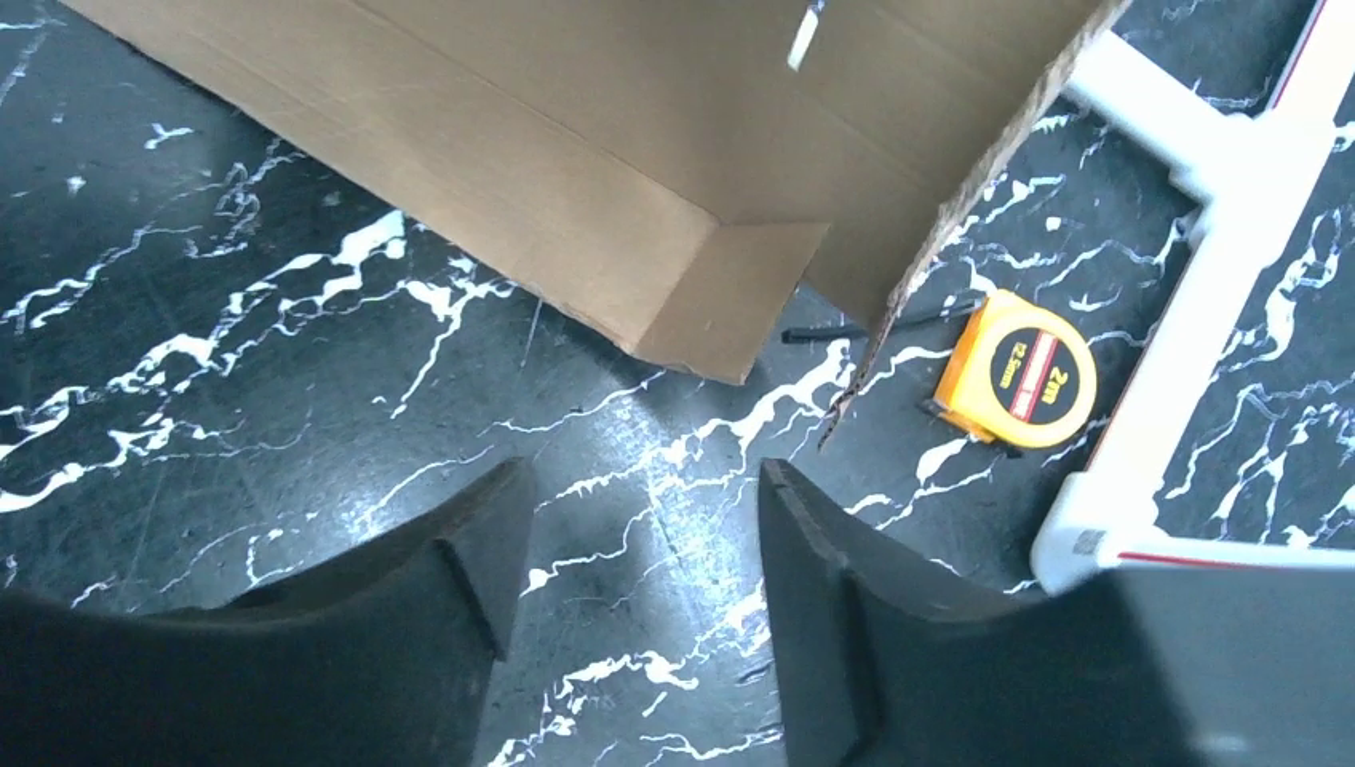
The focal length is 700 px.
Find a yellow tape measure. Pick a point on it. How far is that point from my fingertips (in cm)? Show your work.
Where the fingertips would meet: at (642, 472), depth ≈ 14.9 cm
Yellow tape measure: at (1018, 379), depth ≈ 27.4 cm
Ahead = object depth - fingertip depth = 27.4 - 14.9 = 12.5 cm
Right of the fingertips ≈ 14.3 cm
Down from the fingertips ≈ -2.2 cm
Straight-line distance = sqrt(ahead^2 + right^2 + down^2) = sqrt(12.5^2 + 14.3^2 + (-2.2)^2) = 19.1 cm
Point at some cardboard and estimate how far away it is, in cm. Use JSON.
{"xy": [604, 139], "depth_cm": 26.1}
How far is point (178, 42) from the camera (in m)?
0.258
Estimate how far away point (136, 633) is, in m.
0.042
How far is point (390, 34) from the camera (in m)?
0.263
